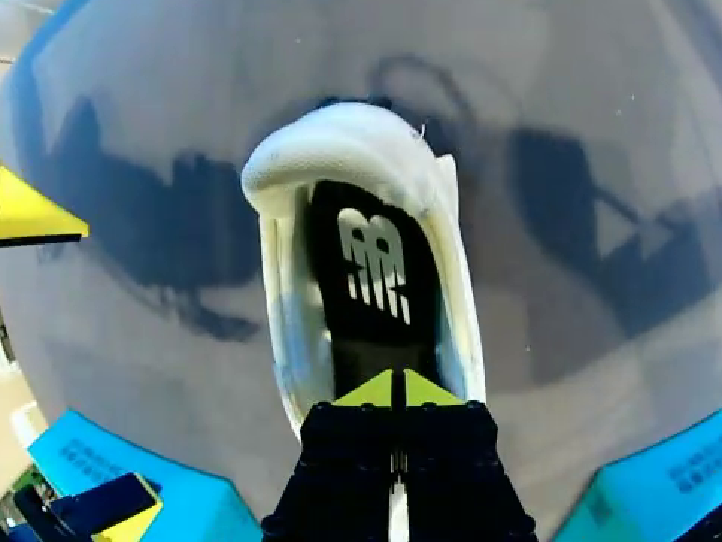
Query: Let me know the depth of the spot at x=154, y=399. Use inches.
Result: It's roughly 10 inches from the lens.
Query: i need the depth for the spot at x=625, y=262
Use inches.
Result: Roughly 7 inches from the viewpoint.
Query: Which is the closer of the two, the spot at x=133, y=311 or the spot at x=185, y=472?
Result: Going with the spot at x=133, y=311.
